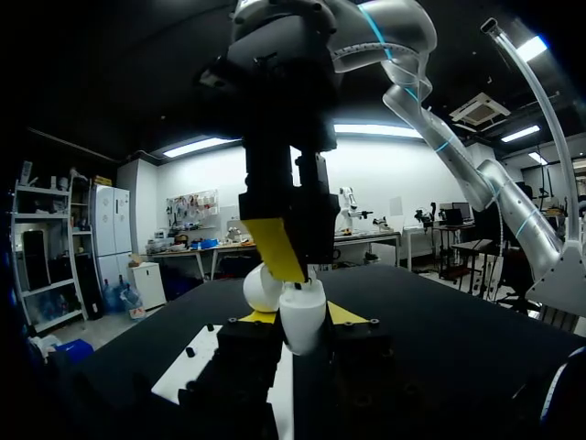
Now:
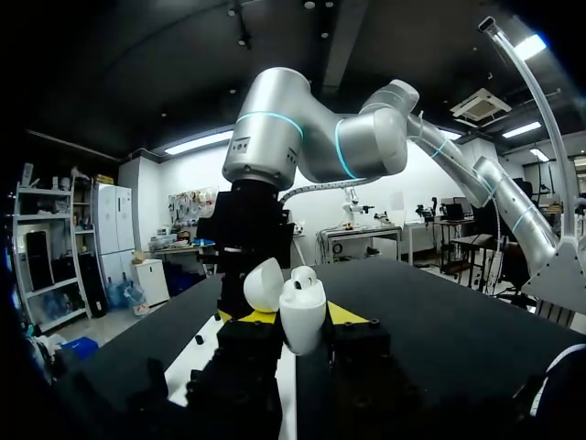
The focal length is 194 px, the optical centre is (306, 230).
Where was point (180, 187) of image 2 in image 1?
[178, 190]
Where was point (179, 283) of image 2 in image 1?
[176, 287]
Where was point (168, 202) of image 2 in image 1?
[165, 205]
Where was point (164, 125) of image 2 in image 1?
[163, 127]
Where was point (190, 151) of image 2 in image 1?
[189, 154]
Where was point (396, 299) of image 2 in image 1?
[400, 309]
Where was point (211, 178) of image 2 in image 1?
[209, 182]
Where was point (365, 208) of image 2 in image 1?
[364, 213]
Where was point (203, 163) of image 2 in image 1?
[202, 167]
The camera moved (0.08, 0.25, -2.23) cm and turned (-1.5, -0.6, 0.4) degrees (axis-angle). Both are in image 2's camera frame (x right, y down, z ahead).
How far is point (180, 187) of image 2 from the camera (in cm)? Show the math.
Same point in image 1: (178, 190)
Lens distortion: too large to triangulate
Depth ≈ 303.7 cm
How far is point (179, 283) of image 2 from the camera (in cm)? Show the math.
Same point in image 1: (176, 287)
Lens distortion: too large to triangulate
Depth ≈ 234.9 cm
